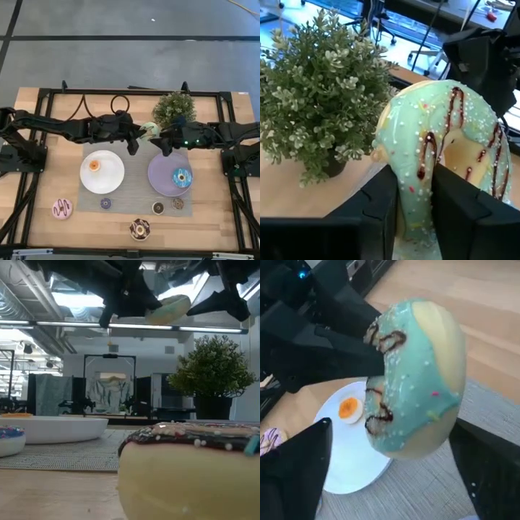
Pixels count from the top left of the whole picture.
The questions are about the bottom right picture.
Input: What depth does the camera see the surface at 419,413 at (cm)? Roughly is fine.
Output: 10 cm
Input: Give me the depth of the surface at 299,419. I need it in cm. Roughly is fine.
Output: 53 cm
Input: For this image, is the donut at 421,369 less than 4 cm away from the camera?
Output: No
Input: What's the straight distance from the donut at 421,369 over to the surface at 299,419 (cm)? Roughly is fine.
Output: 49 cm
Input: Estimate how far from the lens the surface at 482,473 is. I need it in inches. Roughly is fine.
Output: 3 in
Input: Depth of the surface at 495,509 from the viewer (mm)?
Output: 76 mm
